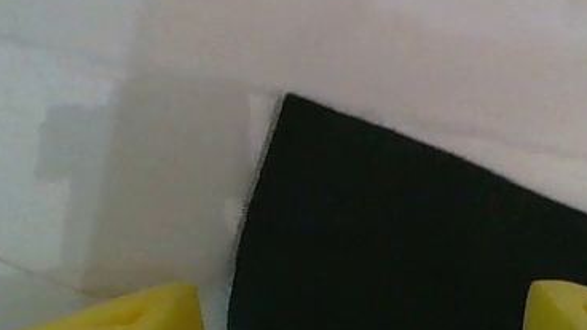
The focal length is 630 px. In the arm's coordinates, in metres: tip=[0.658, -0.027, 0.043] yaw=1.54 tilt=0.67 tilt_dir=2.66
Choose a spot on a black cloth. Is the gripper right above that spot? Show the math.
Black cloth: pixel (390, 257)
Where the gripper would land: (349, 304)
Error right in the picture ≈ 0.007 m
Error up in the picture ≈ 0.007 m
Picture right, in the arm's axes = (cos(yaw), sin(yaw)) = (cos(1.54), sin(1.54)) = (0.031, 1.000)
Picture up, in the arm's axes = (-sin(yaw), cos(yaw)) = (-1.000, 0.031)
Move = error right × picture right + error up × picture up = 0.007 × (0.031, 1.000) + 0.007 × (-1.000, 0.031) = (-0.007, 0.007) m
New position = tip + move = (0.658, -0.027) + (-0.007, 0.007) = (0.651, -0.020) m
Length of the move = √((-0.007)² + 0.007²) = 0.010 m
Lined up (within 0.02 m)? 0.010 < 0.02, so yes
